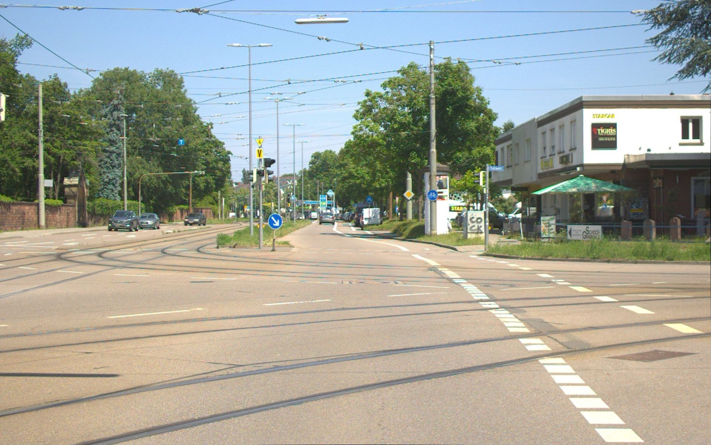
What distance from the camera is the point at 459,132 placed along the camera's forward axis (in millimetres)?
77050

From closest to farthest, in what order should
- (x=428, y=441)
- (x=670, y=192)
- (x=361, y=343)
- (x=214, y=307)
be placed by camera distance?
(x=428, y=441) < (x=361, y=343) < (x=214, y=307) < (x=670, y=192)

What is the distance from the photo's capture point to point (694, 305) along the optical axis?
20.5 m

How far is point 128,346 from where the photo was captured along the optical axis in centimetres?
1425

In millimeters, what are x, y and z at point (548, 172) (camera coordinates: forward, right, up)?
(75754, 11695, 2683)

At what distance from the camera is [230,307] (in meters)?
19.8

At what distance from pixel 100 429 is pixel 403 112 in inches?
2699

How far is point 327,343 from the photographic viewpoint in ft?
47.8

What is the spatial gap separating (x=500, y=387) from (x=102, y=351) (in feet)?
15.6

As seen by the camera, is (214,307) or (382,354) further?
(214,307)

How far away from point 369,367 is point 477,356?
4.95 feet

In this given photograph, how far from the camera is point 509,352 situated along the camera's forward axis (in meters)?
13.8

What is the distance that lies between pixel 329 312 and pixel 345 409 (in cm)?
946

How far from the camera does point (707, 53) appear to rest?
47678 mm

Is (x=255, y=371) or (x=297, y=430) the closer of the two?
(x=297, y=430)

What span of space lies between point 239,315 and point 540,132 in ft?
202

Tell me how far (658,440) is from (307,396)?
3.15 meters

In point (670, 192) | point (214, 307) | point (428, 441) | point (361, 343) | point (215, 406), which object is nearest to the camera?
point (428, 441)

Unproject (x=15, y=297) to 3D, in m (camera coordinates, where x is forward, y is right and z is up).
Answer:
(22.27, -5.93, -1.39)

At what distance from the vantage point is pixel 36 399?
34.0ft

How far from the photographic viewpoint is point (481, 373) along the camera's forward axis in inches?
474

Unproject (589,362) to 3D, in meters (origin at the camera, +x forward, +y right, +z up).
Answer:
(12.86, 2.39, -1.45)

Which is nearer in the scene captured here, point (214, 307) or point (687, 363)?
point (687, 363)
